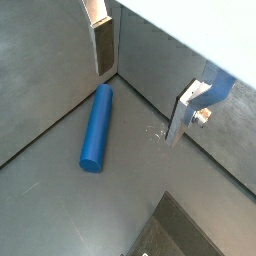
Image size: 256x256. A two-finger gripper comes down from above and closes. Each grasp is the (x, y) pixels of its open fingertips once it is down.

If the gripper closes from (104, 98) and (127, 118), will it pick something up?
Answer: No

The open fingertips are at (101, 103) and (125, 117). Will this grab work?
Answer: No

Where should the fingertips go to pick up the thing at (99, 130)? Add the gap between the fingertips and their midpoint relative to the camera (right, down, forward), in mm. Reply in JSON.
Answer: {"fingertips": [[86, 126], [113, 130]], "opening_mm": 61, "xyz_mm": [-54, -1, 338]}

